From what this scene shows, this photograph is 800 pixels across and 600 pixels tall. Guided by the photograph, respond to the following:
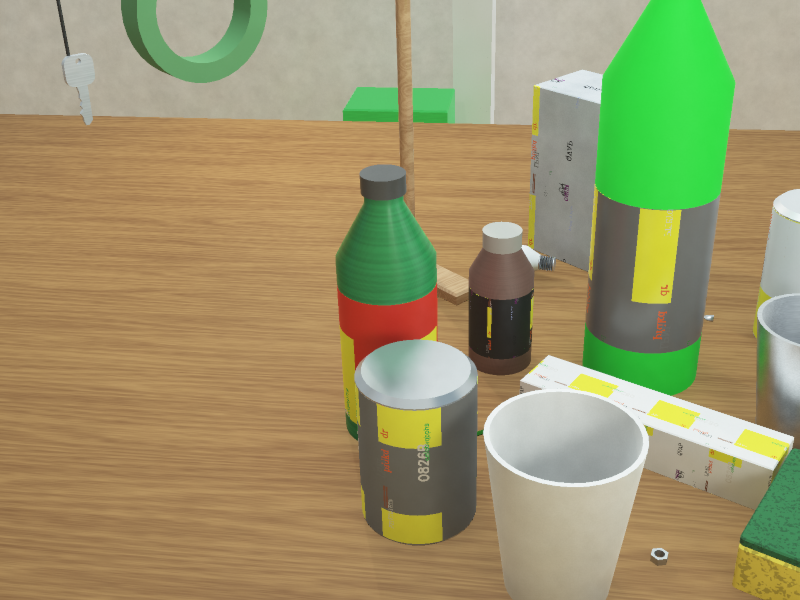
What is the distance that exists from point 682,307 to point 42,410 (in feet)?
1.589

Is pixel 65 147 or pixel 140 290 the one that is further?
pixel 65 147

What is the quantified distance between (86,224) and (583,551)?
71.7cm

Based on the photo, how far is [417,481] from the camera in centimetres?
60.0

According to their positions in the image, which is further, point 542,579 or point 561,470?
point 561,470

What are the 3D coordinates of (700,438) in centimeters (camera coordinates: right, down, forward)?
(19.5, 9.0, 65.8)

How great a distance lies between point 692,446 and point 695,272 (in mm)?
131

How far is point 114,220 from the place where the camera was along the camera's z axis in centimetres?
108.0

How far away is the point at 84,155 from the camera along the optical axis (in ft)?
4.122

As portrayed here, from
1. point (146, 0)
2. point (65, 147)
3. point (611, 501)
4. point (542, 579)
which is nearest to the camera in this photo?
point (611, 501)

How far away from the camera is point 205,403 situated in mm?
773

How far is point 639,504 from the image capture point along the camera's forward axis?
25.90 inches

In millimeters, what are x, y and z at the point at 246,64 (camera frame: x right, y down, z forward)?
(-509, -781, 3354)

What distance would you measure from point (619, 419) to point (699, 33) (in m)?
0.262

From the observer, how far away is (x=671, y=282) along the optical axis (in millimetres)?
715

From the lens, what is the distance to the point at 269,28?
10.781ft

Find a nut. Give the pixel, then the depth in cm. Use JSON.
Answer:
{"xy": [657, 559], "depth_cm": 60.6}

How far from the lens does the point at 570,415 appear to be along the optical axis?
1.935ft
